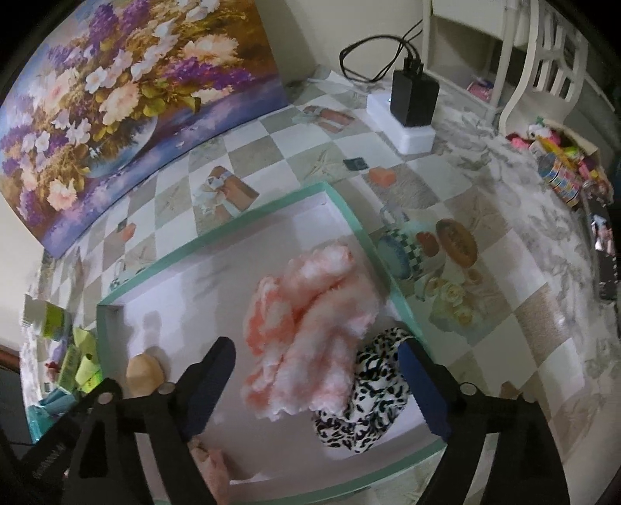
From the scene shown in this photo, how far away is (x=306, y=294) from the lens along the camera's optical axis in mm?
143

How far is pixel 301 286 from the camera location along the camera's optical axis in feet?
0.462

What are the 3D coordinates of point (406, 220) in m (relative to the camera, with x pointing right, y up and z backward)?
(0.089, 0.051, -0.214)

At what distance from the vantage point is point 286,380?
0.379 feet

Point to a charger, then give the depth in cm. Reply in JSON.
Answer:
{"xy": [413, 97], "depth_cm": 18.5}

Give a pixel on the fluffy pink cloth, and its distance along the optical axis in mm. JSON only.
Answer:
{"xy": [310, 330], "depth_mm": 131}

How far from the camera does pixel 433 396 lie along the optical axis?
0.068 m

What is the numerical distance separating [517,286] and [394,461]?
0.194 m

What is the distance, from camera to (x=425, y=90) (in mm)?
175

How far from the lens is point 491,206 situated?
8.09 inches

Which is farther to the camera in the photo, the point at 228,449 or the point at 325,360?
the point at 228,449

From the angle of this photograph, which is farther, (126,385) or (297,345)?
(126,385)

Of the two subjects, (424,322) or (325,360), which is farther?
(424,322)

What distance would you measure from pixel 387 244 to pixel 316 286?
0.097 meters

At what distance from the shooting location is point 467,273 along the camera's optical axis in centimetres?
18.7

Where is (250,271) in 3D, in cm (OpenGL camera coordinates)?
(-5.7, 0.2, -20.9)

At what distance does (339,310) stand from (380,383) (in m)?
0.050

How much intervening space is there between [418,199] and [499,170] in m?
0.157

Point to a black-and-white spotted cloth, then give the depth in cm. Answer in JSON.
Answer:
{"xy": [369, 407], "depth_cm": 12.0}

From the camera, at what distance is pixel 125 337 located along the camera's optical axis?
203mm
